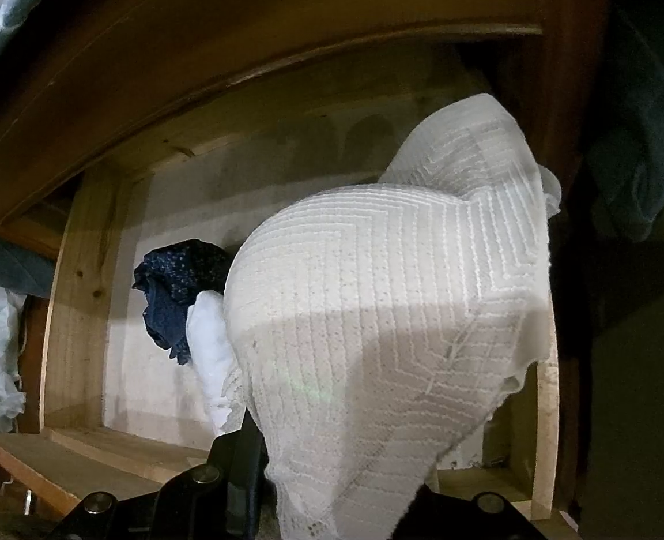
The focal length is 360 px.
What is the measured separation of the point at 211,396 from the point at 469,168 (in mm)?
172

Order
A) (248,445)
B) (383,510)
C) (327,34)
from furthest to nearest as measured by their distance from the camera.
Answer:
1. (327,34)
2. (248,445)
3. (383,510)

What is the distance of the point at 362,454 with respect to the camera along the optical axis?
0.210 ft

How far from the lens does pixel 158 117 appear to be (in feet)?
0.464

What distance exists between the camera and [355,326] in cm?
7.0

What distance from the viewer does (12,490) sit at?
0.700 m

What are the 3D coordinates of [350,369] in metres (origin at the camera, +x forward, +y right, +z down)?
(0.069, 0.004, 0.020)

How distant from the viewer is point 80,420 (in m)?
0.243

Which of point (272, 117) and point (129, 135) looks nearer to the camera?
point (129, 135)

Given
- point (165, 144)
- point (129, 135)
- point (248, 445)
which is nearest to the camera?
point (248, 445)

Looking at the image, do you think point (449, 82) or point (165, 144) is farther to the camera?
point (165, 144)

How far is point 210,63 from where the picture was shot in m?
0.116

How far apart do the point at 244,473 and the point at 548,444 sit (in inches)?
4.63

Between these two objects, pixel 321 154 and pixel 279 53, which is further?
pixel 321 154

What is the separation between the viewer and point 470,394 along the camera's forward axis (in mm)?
61

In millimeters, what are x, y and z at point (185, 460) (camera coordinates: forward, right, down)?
(194, -95, 123)

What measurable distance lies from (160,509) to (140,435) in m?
0.247

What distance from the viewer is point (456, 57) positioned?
19.5 cm

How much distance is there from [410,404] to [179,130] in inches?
12.55

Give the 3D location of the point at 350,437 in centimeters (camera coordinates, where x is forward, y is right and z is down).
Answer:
(6.6, 0.4, 3.3)

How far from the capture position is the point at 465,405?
61 mm

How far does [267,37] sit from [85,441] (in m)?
0.276

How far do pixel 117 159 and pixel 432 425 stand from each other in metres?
0.381
